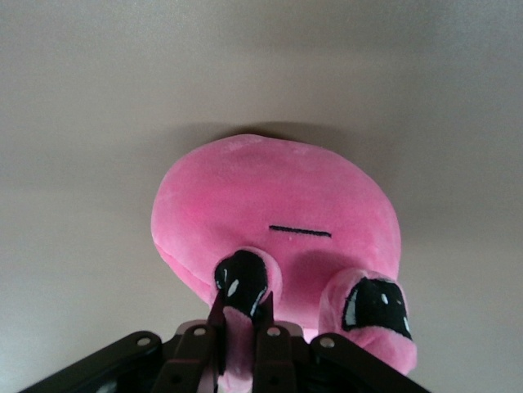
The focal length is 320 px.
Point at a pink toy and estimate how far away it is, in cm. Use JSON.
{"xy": [258, 216], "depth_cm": 18.1}
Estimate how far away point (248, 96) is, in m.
0.257
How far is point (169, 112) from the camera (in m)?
0.264
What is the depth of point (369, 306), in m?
0.147
